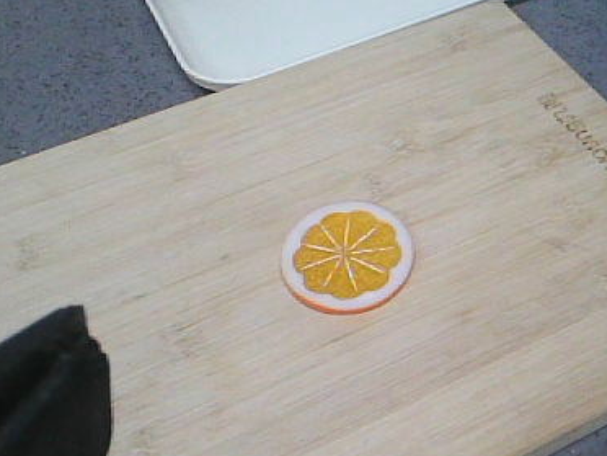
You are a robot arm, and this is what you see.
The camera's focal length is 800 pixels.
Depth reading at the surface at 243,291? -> About 344 mm.
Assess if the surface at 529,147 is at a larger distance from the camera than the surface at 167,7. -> No.
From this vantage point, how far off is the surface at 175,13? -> About 500 mm.
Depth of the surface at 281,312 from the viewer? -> About 334 mm.
